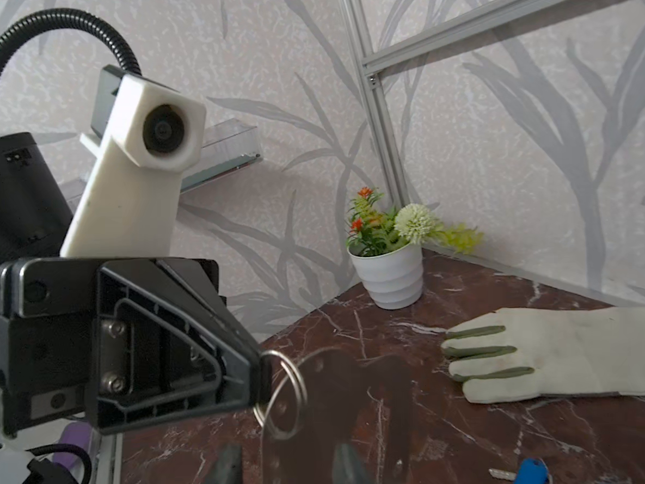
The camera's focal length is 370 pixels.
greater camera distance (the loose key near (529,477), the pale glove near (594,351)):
the pale glove
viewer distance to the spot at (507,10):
511 mm
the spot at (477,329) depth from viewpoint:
548 mm
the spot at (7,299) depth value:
127 mm
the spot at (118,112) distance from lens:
143 mm
